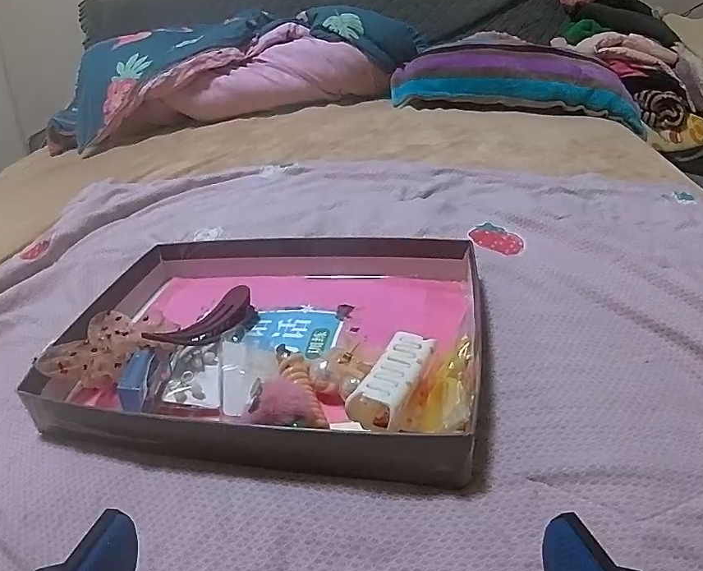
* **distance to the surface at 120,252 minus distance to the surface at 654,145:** -795 mm
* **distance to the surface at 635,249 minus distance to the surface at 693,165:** -873 mm
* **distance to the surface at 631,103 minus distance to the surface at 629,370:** 784 mm
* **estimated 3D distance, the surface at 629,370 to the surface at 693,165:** 1450 mm
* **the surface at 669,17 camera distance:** 1472 mm
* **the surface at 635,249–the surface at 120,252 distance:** 552 mm
